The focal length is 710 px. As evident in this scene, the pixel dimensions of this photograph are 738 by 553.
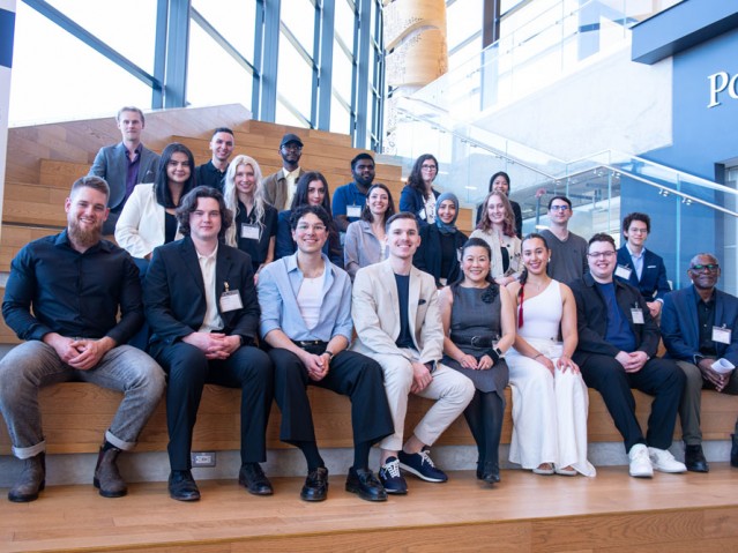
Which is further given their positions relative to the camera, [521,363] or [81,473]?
[521,363]

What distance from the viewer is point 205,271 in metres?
3.05

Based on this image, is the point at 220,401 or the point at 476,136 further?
the point at 476,136

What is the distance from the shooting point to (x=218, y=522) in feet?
7.34

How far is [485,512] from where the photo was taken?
2.50m

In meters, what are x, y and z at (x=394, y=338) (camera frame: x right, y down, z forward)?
(0.12, 0.28, 3.25)

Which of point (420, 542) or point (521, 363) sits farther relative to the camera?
point (521, 363)

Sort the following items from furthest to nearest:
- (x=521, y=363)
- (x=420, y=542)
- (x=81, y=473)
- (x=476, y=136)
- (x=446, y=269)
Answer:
(x=476, y=136) > (x=446, y=269) > (x=521, y=363) > (x=81, y=473) > (x=420, y=542)

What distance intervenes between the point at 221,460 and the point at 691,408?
2.38 metres

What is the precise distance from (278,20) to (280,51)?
535mm

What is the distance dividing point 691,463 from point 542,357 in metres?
0.93

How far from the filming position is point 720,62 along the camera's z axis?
21.9ft

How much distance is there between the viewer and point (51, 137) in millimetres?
4871

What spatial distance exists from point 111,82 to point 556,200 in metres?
3.91

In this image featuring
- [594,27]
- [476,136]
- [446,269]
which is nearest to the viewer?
[446,269]

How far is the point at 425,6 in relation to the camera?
11.2m

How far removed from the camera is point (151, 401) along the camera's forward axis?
2.62 metres

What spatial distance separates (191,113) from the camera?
6695 mm

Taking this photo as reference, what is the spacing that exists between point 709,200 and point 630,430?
2.22 metres

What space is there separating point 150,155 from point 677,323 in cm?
325

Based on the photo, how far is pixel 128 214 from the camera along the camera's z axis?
3.58m

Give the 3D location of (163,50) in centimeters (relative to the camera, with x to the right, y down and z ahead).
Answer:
(-196, -216, 679)

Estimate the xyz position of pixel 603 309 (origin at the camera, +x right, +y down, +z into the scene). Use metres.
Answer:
(1.27, 0.18, 3.86)
